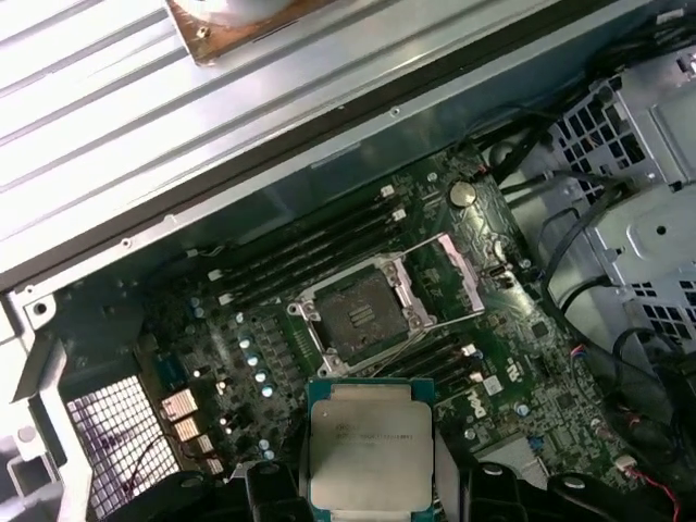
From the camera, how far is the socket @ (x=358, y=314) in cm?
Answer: Roughly 34.0 cm from the viewpoint.
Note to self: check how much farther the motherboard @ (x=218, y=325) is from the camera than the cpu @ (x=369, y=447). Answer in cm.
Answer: Something like 19.4 cm.
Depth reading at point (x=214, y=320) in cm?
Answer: Point (x=214, y=320) sits about 34.4 cm away.
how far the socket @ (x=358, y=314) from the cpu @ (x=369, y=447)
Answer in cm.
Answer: roughly 19.2 cm
